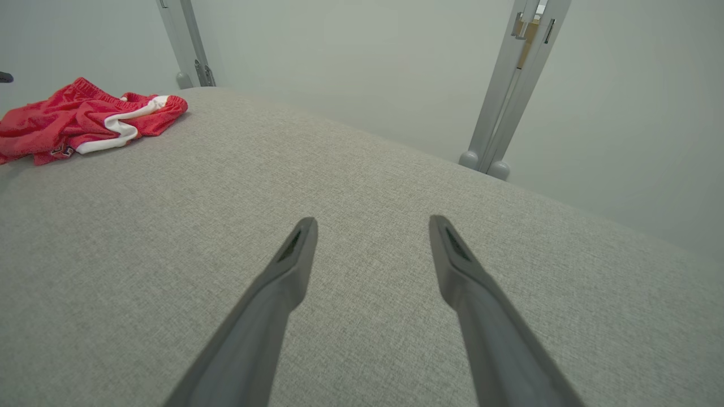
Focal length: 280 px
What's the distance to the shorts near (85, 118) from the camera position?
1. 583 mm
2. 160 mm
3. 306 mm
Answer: 3. 306 mm
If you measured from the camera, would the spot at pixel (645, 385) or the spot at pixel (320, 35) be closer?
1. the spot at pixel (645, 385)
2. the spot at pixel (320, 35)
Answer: 1. the spot at pixel (645, 385)
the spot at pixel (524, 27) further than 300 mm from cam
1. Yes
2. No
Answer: 1. Yes
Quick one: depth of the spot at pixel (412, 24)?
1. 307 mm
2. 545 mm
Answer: 2. 545 mm
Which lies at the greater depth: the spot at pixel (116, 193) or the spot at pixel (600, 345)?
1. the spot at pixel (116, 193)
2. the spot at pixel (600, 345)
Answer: 1. the spot at pixel (116, 193)
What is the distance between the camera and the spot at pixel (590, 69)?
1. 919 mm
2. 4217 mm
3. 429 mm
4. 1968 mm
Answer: 3. 429 mm
